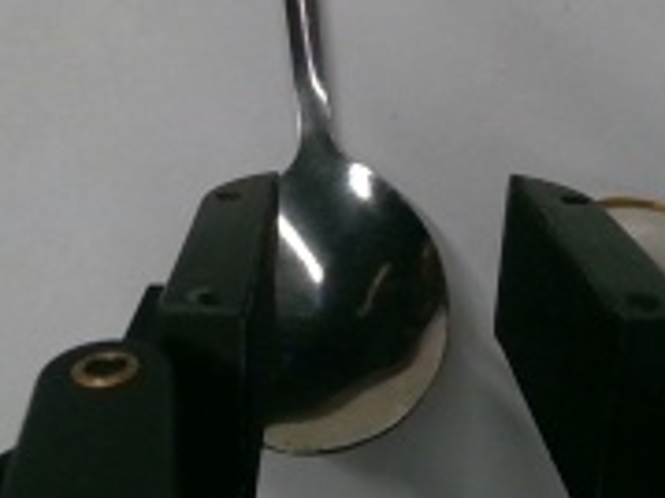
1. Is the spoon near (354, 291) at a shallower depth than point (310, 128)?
yep
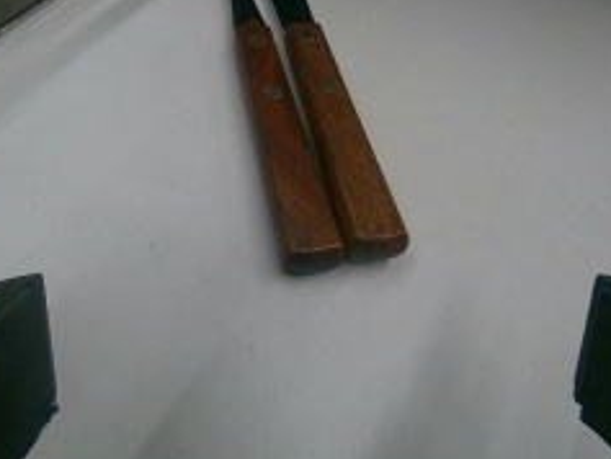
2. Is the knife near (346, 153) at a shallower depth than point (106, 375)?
nope
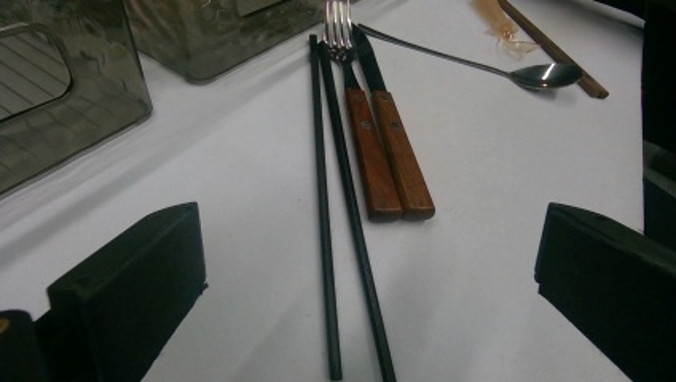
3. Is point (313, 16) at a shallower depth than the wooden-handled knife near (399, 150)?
nope
